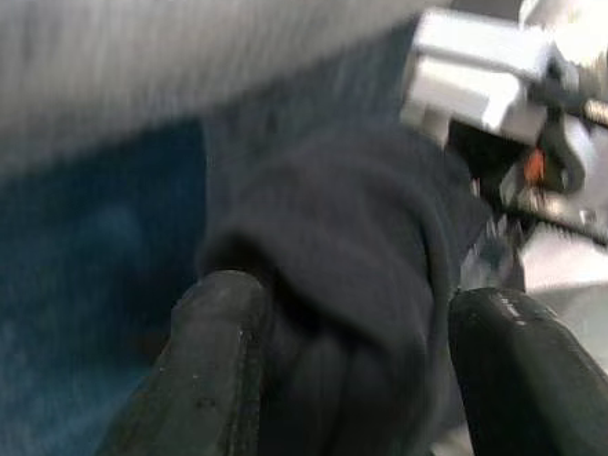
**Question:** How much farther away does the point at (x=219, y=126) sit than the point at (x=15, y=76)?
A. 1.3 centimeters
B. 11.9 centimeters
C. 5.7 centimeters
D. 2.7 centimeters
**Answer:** B

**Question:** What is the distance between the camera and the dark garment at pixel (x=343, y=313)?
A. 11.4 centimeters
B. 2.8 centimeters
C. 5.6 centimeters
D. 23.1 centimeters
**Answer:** A

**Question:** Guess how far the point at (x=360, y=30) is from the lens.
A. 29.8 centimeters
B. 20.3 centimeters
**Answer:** A

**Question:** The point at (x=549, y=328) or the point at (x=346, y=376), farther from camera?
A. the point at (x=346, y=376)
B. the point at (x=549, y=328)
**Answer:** A

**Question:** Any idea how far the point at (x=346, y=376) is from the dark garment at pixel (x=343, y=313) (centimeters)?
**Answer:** 1.3 centimeters

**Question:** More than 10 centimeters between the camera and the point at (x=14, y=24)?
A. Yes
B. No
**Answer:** A

